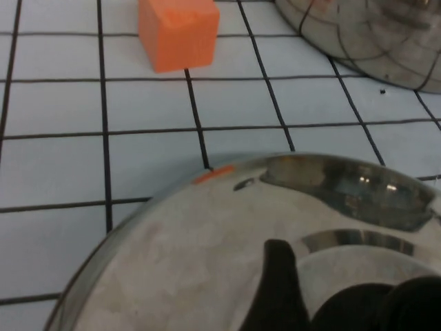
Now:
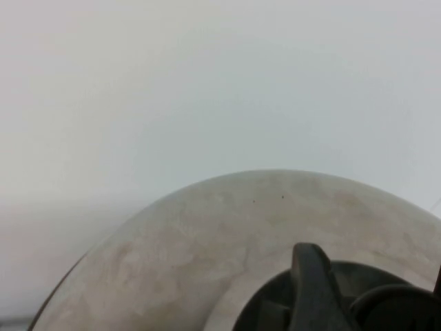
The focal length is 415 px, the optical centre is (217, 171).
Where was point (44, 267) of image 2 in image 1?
out of view
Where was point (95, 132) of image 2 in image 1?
out of view
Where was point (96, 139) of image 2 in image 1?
out of view
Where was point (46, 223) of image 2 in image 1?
out of view
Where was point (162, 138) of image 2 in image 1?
out of view
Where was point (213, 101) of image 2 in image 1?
out of view
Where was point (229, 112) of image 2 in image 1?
out of view
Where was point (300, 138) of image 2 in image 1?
out of view
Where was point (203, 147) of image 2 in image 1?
out of view
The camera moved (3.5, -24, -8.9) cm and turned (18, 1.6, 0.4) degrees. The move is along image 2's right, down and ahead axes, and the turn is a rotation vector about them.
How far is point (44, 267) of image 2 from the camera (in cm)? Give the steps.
Match in image 1: out of view, so can't triangulate
Estimated depth ≈ 41.5 cm
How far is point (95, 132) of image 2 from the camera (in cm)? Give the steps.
Match in image 1: out of view, so can't triangulate
Estimated depth ≈ 35.1 cm
